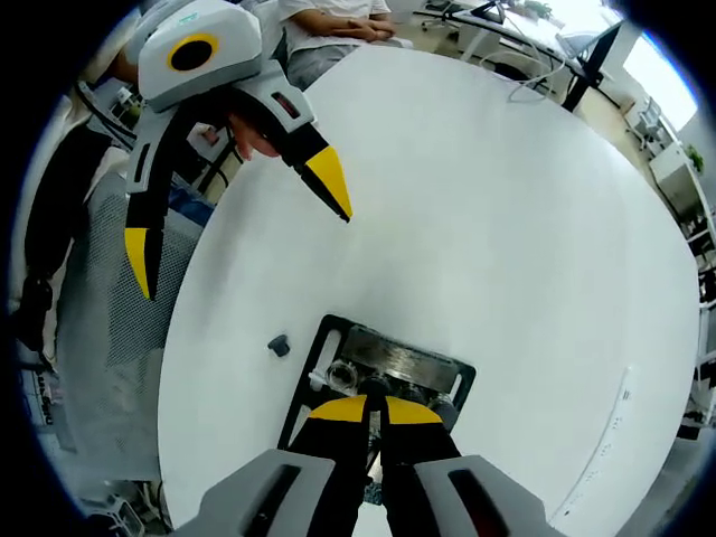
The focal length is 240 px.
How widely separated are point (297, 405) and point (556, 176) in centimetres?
40.2

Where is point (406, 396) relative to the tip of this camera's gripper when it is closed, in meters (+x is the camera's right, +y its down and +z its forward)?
(0.019, 0.008, 0.008)

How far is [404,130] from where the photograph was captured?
0.240m

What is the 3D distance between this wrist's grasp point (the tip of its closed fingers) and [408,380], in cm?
2.8

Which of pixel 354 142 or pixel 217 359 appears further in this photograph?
pixel 354 142

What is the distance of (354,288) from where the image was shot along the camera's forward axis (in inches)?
8.04

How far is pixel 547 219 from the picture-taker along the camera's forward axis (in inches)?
8.16

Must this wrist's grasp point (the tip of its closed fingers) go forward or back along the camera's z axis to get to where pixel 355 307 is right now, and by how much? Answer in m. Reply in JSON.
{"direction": "forward", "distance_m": 0.075}

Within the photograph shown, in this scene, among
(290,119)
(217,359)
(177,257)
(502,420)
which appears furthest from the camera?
(177,257)

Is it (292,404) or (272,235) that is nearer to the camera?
(292,404)

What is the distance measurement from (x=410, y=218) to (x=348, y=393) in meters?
0.159

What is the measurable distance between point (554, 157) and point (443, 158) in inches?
7.37

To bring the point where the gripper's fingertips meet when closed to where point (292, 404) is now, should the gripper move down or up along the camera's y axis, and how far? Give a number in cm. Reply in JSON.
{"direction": "down", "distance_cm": 4.4}

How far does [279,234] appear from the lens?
0.219 meters

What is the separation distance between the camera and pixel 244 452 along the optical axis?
176 millimetres

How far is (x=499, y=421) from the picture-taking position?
171 mm

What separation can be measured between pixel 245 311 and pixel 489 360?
23.0 cm

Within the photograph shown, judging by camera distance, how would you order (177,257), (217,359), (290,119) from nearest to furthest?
(290,119), (217,359), (177,257)

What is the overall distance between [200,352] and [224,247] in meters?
0.117

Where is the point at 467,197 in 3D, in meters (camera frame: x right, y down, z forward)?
(0.099, -0.088, 0.216)

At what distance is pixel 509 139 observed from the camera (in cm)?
23.3

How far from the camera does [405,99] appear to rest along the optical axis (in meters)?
0.254

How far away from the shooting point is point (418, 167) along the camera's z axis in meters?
0.226

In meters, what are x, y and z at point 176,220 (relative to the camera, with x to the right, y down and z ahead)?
(-0.227, -0.074, 0.204)

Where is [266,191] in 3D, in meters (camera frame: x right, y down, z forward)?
(-0.114, -0.102, 0.232)

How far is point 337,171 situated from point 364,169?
10.4 cm

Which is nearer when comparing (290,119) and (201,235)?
(290,119)
